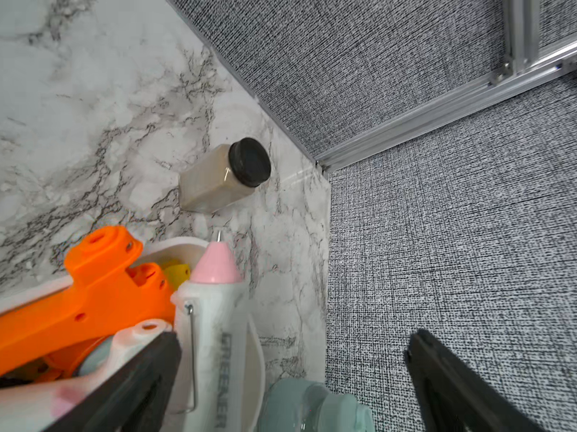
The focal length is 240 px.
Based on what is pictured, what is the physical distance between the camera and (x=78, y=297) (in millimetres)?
121

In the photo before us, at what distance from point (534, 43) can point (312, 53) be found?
33.1 centimetres

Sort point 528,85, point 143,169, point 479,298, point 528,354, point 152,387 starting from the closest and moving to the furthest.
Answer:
point 152,387
point 143,169
point 528,354
point 479,298
point 528,85

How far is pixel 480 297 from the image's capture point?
0.350 m

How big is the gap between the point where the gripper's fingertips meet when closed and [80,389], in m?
0.105

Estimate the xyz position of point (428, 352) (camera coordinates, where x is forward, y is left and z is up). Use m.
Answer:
(0.085, -0.049, -0.045)

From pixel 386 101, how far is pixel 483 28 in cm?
16.3

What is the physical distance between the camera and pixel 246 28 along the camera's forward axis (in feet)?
1.293

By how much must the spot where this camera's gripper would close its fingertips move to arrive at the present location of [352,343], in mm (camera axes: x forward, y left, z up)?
(330, -109, -160)

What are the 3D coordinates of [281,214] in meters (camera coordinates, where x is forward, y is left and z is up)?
(0.420, 0.012, 0.004)

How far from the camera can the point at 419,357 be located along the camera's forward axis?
0.298 ft

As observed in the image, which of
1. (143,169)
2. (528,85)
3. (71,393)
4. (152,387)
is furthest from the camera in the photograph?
(528,85)

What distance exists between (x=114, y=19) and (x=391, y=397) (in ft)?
1.908

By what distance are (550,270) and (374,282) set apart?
0.238 metres

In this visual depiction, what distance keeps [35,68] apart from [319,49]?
14.30 inches

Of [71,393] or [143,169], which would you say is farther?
[143,169]

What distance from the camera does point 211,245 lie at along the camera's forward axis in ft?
0.474

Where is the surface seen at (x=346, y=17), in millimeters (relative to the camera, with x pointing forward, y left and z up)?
(364, -89, 286)

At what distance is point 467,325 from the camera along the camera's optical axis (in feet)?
1.140

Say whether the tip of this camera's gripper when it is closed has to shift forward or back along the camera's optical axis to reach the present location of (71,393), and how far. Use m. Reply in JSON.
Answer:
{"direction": "forward", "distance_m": 0.019}

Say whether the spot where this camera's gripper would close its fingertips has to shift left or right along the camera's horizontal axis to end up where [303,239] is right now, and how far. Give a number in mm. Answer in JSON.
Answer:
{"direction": "right", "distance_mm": 25}

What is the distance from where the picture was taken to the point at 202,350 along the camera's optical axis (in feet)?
0.400

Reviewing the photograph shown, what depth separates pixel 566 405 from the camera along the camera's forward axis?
265 mm

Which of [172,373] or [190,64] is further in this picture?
[190,64]

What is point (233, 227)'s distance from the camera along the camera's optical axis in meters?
0.328

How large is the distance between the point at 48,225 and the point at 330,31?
425 millimetres
